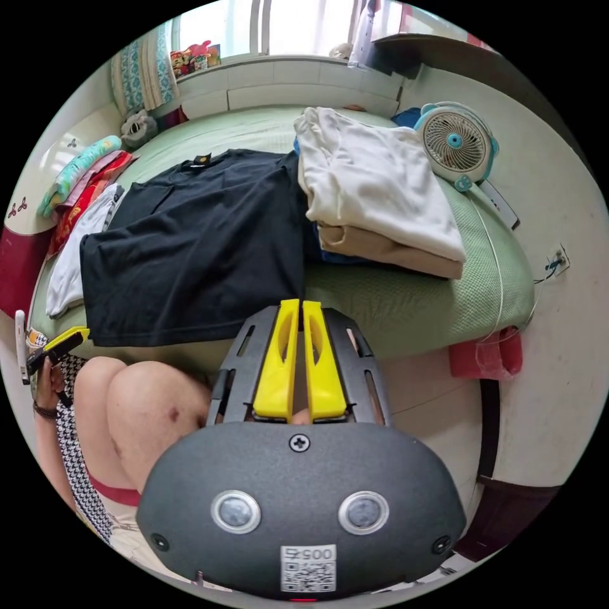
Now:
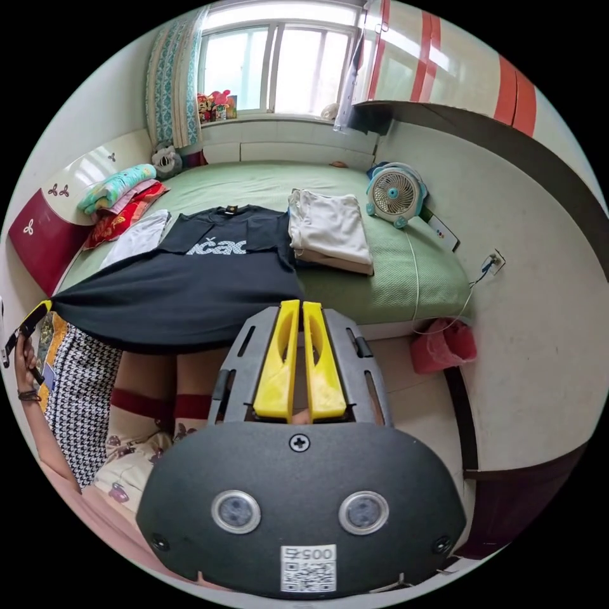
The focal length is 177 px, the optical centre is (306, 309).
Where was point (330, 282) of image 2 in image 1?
[390, 295]
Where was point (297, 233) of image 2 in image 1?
[325, 183]
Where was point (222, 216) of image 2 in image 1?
[187, 173]
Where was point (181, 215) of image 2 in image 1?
[133, 185]
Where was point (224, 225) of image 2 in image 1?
[189, 185]
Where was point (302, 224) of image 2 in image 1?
[334, 162]
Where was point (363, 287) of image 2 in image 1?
[442, 302]
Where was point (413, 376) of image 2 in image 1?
[449, 380]
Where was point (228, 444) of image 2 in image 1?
on the gripper
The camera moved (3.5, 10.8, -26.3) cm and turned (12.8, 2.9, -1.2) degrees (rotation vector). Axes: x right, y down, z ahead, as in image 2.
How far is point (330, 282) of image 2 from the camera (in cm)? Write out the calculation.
Same point in image 1: (390, 295)
Lens distortion: too large to triangulate
Estimated depth: about 48.8 cm
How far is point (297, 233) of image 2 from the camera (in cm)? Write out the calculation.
Same point in image 1: (325, 183)
Lens distortion: too large to triangulate
Estimated depth: about 42.6 cm
